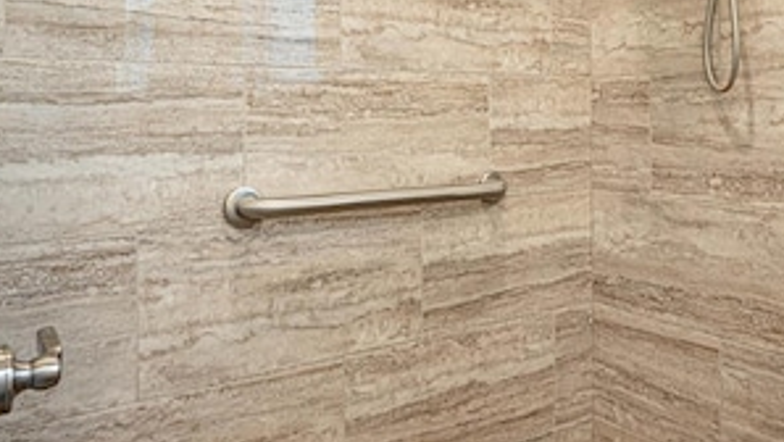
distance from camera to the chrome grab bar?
The camera is 6.1 feet from the chrome grab bar.
